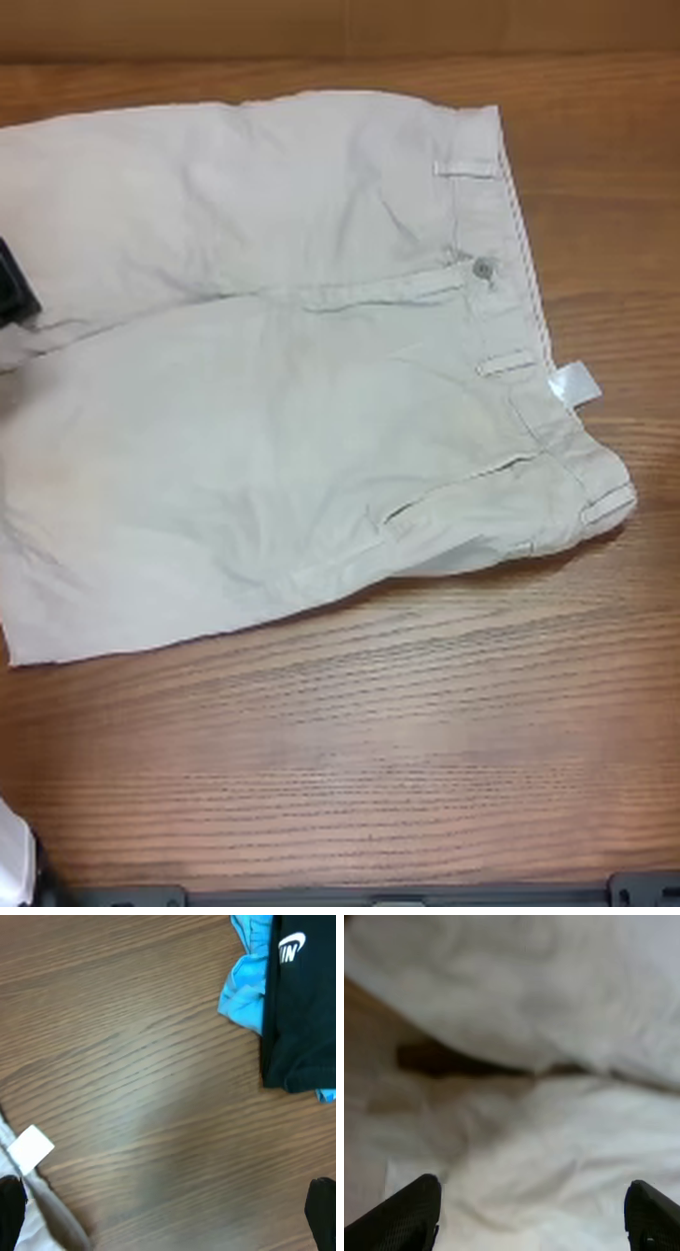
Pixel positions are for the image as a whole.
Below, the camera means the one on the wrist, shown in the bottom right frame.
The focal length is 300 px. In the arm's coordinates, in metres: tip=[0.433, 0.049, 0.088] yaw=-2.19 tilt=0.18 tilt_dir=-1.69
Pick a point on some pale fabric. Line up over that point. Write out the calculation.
Pale fabric: at (609, 1130)
Where the gripper would land: (509, 1083)
Gap right in the image ≈ 0.068 m
Gap up in the image ≈ -0.039 m
Image right, in the arm's axes = (cos(yaw), sin(yaw)) = (cos(-2.19), sin(-2.19)) = (-0.580, -0.814)
Image up, in the arm's axes = (-sin(yaw), cos(yaw)) = (0.814, -0.580)
Move = gap right · image right + gap up · image up = 0.068 · (-0.580, -0.814) + (-0.039) · (0.814, -0.580) = (-0.071, -0.033) m
Goal = tip + move = (0.433, 0.049) + (-0.071, -0.033) = (0.362, 0.016) m
Length of the move = √((-0.071)² + (-0.033)²) = 0.078 m
Already lined up (within 0.02 m)? 0.078 ≥ 0.02, so no
